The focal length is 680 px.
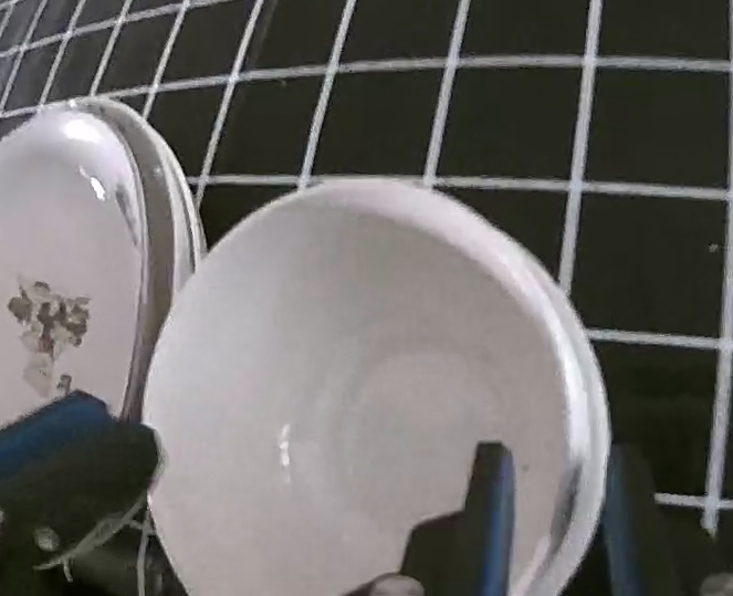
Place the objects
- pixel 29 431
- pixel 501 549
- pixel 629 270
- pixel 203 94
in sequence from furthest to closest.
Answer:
pixel 203 94
pixel 629 270
pixel 29 431
pixel 501 549

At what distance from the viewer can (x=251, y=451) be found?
0.559ft

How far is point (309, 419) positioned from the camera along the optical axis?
17.3cm

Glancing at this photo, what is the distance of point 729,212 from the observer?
184 millimetres

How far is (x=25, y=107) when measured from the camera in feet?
1.192

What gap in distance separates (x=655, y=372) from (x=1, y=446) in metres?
0.181

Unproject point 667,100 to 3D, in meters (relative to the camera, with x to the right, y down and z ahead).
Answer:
(0.097, -0.066, 0.200)

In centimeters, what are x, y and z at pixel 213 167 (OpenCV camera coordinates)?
(-6.6, -5.3, 27.7)

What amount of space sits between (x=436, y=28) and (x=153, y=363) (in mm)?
165

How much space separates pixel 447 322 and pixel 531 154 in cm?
8.9

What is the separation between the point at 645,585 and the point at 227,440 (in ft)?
0.381

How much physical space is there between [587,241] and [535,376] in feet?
0.257

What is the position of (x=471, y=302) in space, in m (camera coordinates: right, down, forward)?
(0.023, 0.001, 0.148)

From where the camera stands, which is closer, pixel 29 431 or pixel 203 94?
pixel 29 431

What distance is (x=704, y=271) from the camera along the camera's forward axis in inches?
7.24

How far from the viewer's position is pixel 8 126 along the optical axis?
0.369 metres

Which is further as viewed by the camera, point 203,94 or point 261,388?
point 203,94

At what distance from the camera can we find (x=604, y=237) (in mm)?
200

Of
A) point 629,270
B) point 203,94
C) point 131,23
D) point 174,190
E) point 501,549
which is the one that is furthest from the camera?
point 131,23

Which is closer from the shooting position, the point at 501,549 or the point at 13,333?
the point at 501,549

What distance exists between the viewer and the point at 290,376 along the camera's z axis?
0.171 m

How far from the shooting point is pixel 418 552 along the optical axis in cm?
9.3

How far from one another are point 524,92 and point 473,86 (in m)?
0.019
